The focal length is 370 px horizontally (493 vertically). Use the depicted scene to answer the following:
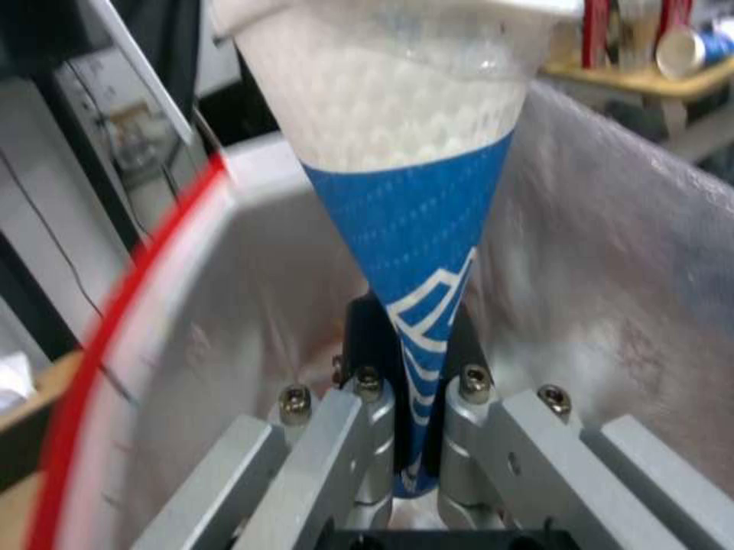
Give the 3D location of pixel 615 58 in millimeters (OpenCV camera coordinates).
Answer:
(674, -448, 1012)

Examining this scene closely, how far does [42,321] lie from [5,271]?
94 millimetres

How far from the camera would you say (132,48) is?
906 mm

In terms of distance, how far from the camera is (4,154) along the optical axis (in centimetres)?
81.3

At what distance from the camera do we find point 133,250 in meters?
1.254

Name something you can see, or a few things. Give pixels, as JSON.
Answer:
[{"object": "liner", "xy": [612, 290]}]

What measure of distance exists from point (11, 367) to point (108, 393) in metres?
0.642

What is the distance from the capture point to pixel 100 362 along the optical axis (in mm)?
151

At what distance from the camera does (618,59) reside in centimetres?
101.0

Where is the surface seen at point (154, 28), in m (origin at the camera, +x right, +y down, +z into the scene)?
(-0.562, -0.484, 0.958)

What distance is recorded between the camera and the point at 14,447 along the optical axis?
0.573m

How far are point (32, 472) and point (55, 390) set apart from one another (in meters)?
0.102

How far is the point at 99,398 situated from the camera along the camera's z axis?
142 millimetres

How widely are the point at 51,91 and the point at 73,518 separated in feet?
4.066

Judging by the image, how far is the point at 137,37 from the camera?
3.079ft
